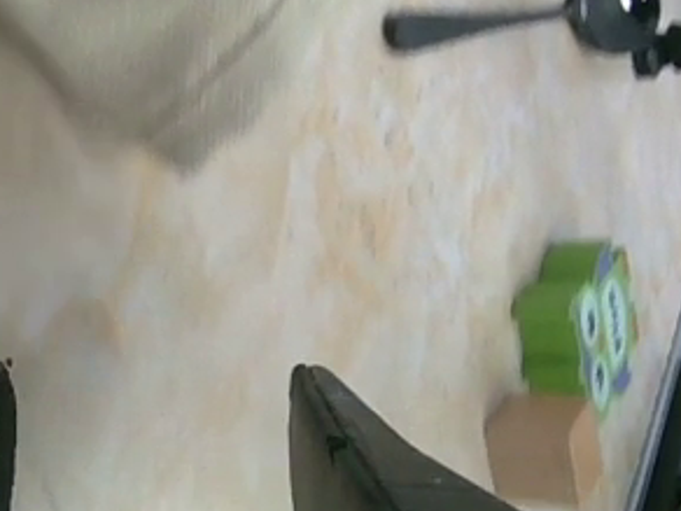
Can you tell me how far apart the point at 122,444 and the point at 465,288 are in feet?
0.507

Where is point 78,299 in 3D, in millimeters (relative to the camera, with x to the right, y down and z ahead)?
(-44, 7, 163)

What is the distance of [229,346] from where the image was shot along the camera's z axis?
0.660 ft

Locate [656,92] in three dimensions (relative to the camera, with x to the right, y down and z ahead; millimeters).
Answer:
(147, -78, 515)

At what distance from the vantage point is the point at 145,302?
0.585 feet

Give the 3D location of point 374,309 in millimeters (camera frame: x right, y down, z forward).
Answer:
(7, 13, 254)

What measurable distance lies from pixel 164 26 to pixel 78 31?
13 millimetres

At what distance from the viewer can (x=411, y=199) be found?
277 millimetres

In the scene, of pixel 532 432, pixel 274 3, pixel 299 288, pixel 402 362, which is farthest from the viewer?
pixel 532 432

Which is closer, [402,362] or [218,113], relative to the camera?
[218,113]

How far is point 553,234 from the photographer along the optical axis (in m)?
0.375

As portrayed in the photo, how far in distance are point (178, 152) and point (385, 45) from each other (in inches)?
4.92

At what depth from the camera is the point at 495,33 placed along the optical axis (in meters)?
0.336

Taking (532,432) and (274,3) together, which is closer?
(274,3)

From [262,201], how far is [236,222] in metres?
0.011

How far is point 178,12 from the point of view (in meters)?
0.149

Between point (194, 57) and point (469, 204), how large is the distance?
173 millimetres

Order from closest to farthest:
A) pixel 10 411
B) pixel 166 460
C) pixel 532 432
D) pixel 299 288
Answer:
pixel 10 411 → pixel 166 460 → pixel 299 288 → pixel 532 432

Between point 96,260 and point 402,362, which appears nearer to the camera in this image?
point 96,260

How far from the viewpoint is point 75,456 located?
0.161 meters

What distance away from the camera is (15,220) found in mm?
152

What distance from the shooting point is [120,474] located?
17.0 centimetres

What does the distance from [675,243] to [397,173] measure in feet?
0.983
